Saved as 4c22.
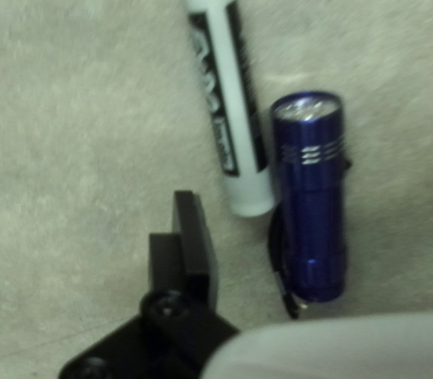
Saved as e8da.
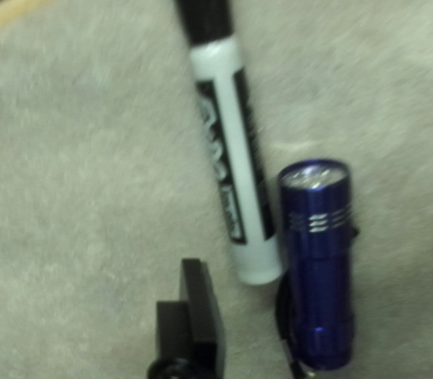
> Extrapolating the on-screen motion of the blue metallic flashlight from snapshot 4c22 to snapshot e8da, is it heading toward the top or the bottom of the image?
the bottom
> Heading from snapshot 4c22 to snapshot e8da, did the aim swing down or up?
up
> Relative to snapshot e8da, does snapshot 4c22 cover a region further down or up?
down
